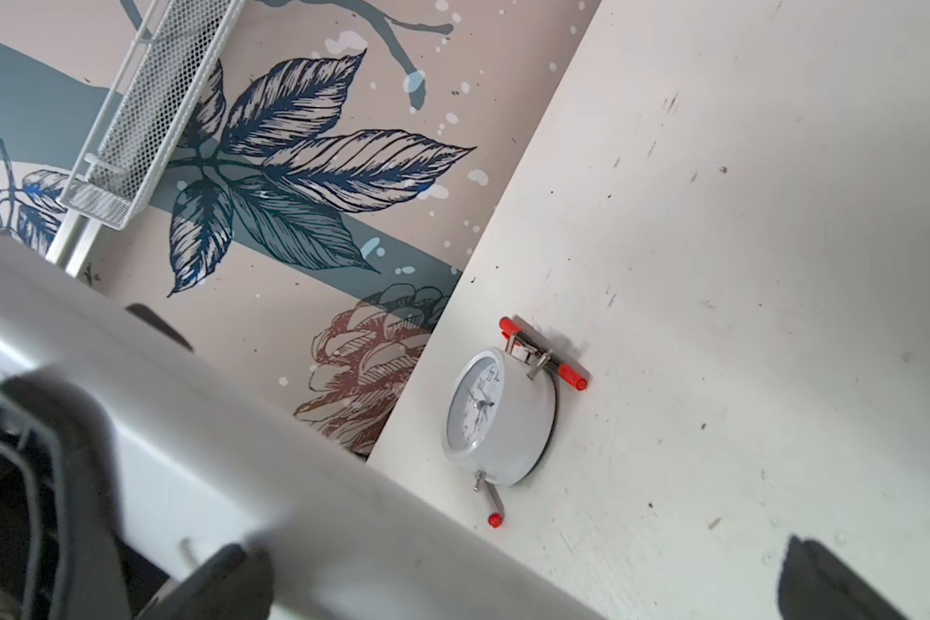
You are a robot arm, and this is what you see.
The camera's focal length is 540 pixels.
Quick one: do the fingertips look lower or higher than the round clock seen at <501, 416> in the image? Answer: Lower.
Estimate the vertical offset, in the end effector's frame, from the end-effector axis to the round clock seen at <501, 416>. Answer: Down: 6.3in.
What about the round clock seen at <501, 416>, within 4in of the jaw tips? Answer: No.
